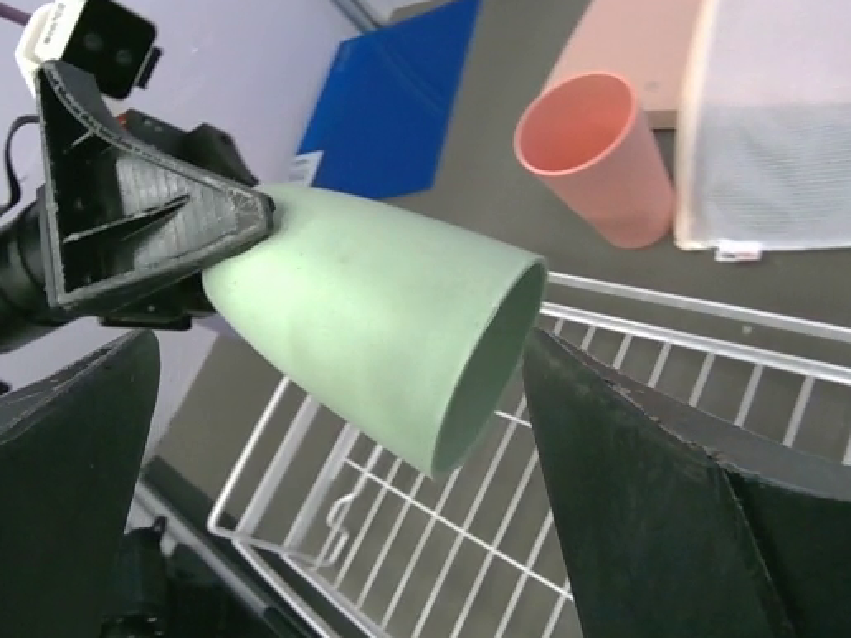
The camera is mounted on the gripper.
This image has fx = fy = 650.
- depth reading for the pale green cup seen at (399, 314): 18.3 centimeters
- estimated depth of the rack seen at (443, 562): 47.7 centimeters
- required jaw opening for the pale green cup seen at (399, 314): 9.3 centimeters
